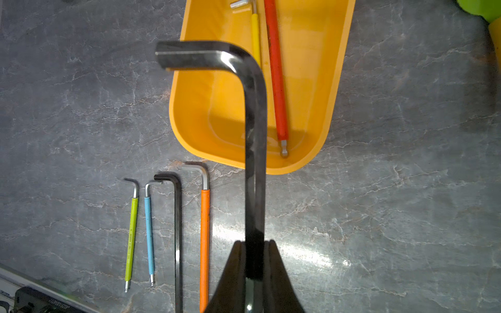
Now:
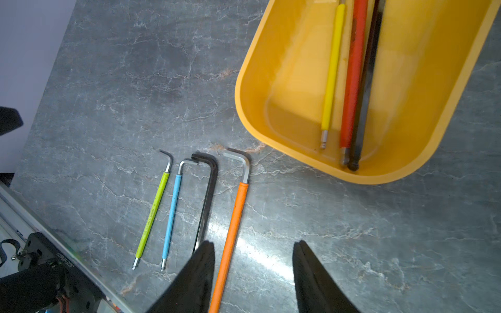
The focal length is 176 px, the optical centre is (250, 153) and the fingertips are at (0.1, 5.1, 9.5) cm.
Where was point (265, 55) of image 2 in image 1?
[193, 76]
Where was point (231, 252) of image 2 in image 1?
[207, 252]
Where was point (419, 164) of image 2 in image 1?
[321, 143]
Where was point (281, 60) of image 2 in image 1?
[213, 73]
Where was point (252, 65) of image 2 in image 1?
[181, 88]
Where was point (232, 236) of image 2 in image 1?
[205, 238]
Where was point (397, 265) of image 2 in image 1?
[336, 223]
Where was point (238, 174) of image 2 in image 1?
[199, 183]
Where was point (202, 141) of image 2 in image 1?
[161, 161]
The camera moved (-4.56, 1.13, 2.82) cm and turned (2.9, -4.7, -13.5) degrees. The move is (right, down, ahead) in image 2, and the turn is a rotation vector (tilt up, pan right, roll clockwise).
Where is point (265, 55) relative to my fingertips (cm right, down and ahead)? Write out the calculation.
Same point in image 1: (193, 76)
Lens distortion: small
Without the rotation = (193, 76) rotated by (-2.9, 4.7, 13.5) degrees = (227, 79)
Shift in x = 227 - 265 = -38 px
Pixels from centre = 227 - 250 = -23 px
Depth = (focal length * move right - pixels from centre * move ahead) / shift = (176 * (-4.56) - (-23) * 2.82) / (-38) = (-802.56 - (-64.86)) / (-38) = -737.7 / (-38) = 19.4 cm
Right of the camera ~ 1.7 cm
Down from the camera ~ -10.0 cm
From the fingertips = (right, down, depth) - fingertips = (1.7, -10.0, 19.4) - (0.1, 5.1, 9.5) = (1.6, -15.1, 9.9) cm
Between the fingers? no
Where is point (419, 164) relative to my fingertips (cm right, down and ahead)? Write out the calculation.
Same point in image 1: (321, 143)
Lens distortion: small
Without the rotation = (321, 143) rotated by (-2.9, 4.7, 13.5) degrees = (338, 171)
Shift in x = 338 - 419 = -81 px
Pixels from centre = 338 - 250 = 88 px
Depth = (focal length * move right - pixels from centre * move ahead) / shift = (176 * (-4.56) - 88 * 2.82) / (-81) = (-802.56 - 248.16) / (-81) = -1050.72 / (-81) = 13.0 cm
Right of the camera = (x - centre x) * depth / focal length = (419 - 250) * 13.0 / 176 = 12.5 cm
Down from the camera = (y - centre y) * depth / focal length = (164 - 153) * 13.0 / 176 = 0.8 cm
From the fingertips = (right, down, depth) - fingertips = (12.5, 0.8, 13.0) - (0.1, 5.1, 9.5) = (12.4, -4.3, 3.5) cm
Between the fingers? no
